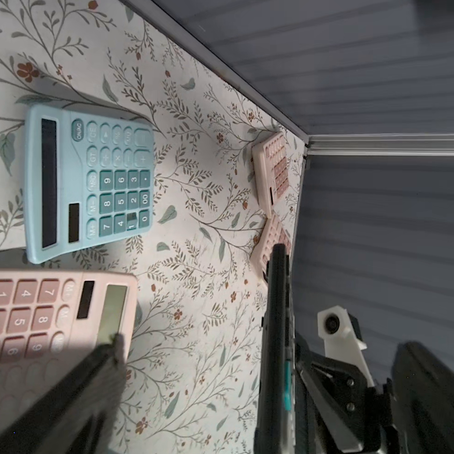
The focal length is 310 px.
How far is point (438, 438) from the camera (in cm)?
7.8
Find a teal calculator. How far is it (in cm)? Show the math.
Pixel: (88, 193)
Opposite edges: (87, 247), (90, 114)
Size in the image = √((90 − 87)² + (247 − 114)²) = 133 px
True size ≈ 11.8 cm
Distance = focal length × true size / size in the image = 310 × 11.8 / 133 = 27.5 cm
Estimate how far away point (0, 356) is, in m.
0.242
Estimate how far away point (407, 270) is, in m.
0.661
